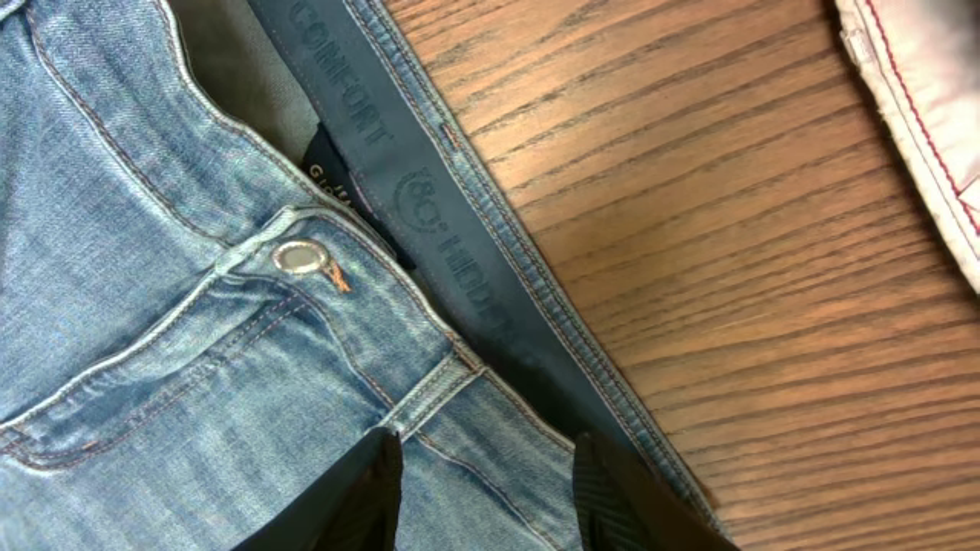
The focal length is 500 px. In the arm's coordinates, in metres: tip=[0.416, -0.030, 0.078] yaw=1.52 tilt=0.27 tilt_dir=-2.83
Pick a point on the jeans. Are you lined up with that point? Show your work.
Jeans: pixel (212, 357)
Going straight down, the gripper lands at: (510, 329)
Gap right in the picture: about -0.110 m
Gap up in the picture: about -0.012 m
Picture right, in the arm's axes = (cos(yaw), sin(yaw)) = (cos(1.52), sin(1.52)) = (0.051, 0.999)
Picture up, in the arm's axes = (-sin(yaw), cos(yaw)) = (-0.999, 0.051)
Move = gap right * picture right + gap up * picture up = -0.110 * (0.051, 0.999) + (-0.012) * (-0.999, 0.051) = (0.006, -0.111) m
Goal = tip + move = (0.416, -0.030) + (0.006, -0.111) = (0.422, -0.141) m
Length of the move = sqrt(0.006^2 + (-0.111)^2) = 0.111 m
Lined up (within 0.02 m)? 0.111 >= 0.02, so no
